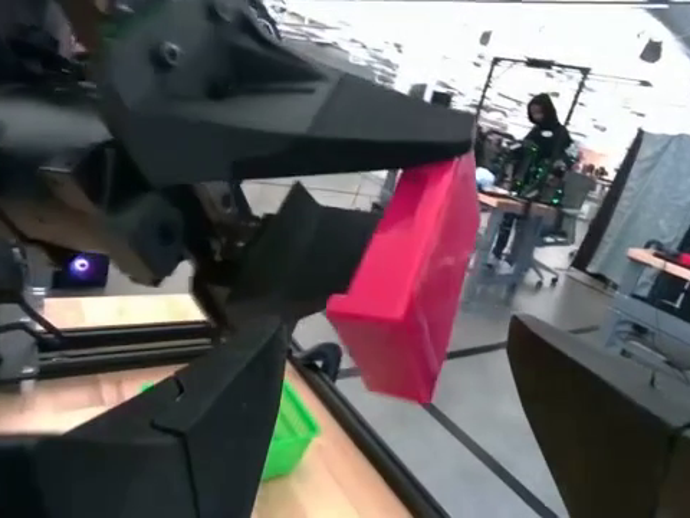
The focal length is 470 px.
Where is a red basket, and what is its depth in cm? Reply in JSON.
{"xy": [394, 314], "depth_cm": 8.3}
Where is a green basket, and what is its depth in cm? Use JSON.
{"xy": [295, 433], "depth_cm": 48.1}
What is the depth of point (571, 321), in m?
3.770
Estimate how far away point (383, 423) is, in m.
1.945
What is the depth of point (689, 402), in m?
0.064
